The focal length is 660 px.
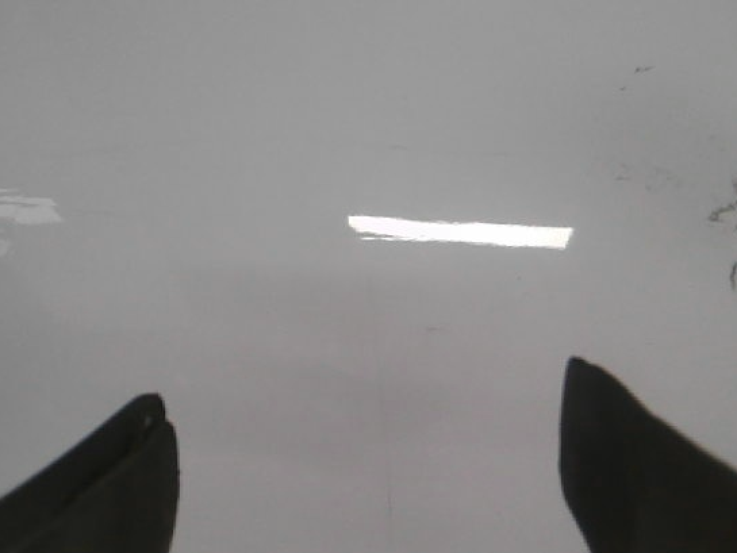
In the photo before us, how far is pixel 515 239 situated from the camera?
36.5cm

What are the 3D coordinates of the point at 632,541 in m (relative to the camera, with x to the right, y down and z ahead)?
(0.036, 0.036, 0.093)

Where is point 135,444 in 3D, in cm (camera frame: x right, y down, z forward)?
(-3.4, 2.4, 9.7)

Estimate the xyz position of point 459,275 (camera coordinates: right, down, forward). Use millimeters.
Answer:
(50, -1, 366)

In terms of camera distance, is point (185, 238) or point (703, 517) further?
point (185, 238)

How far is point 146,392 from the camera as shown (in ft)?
1.232

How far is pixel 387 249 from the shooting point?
36.8 cm

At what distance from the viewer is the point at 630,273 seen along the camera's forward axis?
0.362 m

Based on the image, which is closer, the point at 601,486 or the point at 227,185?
the point at 601,486

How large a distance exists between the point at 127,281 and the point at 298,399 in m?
0.118

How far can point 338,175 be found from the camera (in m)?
0.370

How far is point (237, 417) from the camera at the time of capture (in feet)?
1.217

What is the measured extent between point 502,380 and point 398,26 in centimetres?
20.3

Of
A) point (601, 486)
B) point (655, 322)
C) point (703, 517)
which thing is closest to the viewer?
point (703, 517)

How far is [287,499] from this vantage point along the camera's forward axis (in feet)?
1.204

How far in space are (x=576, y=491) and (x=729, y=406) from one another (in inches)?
11.52

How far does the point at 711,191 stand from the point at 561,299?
0.098 metres

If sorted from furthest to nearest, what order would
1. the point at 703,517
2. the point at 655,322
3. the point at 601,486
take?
the point at 655,322, the point at 601,486, the point at 703,517

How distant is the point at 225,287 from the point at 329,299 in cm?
5.9

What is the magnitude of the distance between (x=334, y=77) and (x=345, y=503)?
23.4 centimetres

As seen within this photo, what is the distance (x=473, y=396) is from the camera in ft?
1.192

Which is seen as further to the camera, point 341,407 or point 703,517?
point 341,407

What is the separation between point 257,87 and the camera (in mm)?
373
